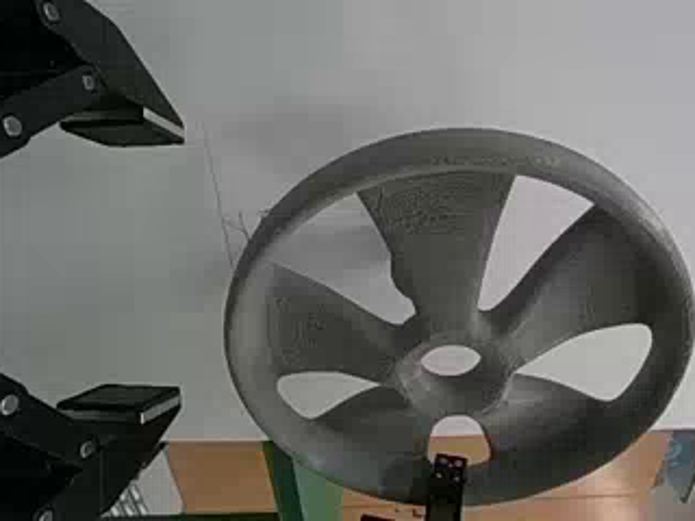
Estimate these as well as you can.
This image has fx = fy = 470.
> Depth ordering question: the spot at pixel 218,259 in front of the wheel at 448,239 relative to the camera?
Nope
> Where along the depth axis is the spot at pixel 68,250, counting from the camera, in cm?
49.4 centimeters
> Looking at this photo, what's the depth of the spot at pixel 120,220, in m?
0.473 meters
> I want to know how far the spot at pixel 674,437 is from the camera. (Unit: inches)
56.4 inches
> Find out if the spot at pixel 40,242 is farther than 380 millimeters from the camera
Yep
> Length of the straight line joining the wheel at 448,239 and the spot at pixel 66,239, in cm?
40.3 centimeters
